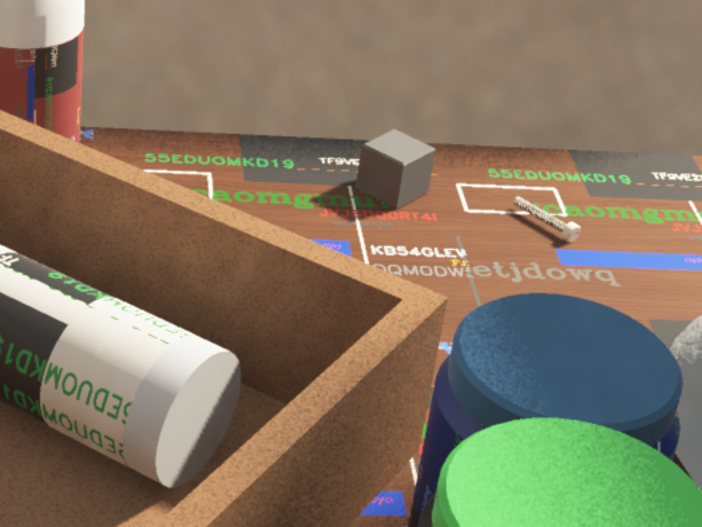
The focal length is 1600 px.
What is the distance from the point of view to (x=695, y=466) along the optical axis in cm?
62.5

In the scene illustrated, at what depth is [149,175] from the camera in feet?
2.15

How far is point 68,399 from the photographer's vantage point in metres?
0.59

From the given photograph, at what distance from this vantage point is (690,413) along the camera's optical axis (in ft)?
2.17

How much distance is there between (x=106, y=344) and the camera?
58.8cm

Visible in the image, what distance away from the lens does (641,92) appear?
3.454 ft

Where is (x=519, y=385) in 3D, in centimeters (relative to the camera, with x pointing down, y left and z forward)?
(3.9, -5.3, 50.8)

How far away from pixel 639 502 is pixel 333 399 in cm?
13.8

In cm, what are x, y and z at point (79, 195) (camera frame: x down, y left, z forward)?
(-2.8, 11.4, 66.7)

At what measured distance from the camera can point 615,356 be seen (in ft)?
1.73

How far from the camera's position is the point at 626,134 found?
42.09 inches

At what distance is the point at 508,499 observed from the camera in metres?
0.43

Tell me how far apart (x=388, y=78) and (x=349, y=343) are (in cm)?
42.7

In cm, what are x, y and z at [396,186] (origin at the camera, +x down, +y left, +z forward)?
(-3.8, -2.3, 79.9)
